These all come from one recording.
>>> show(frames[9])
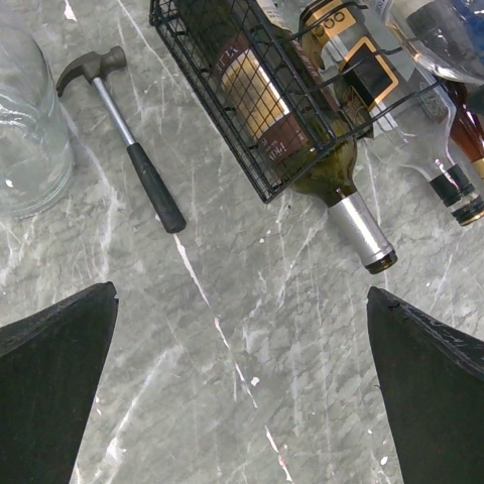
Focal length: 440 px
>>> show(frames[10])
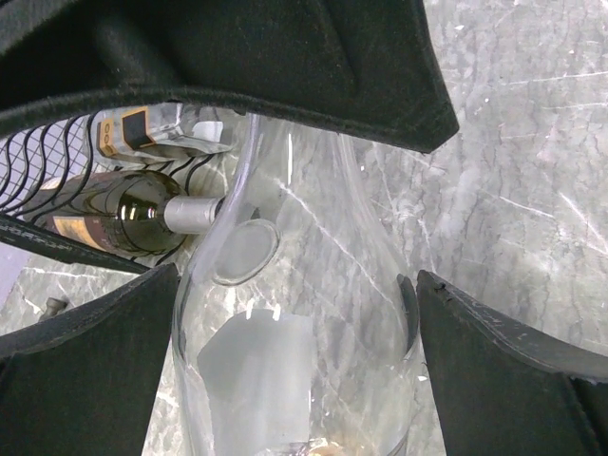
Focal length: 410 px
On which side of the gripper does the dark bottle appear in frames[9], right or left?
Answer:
right
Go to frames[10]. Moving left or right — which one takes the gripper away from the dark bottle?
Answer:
right
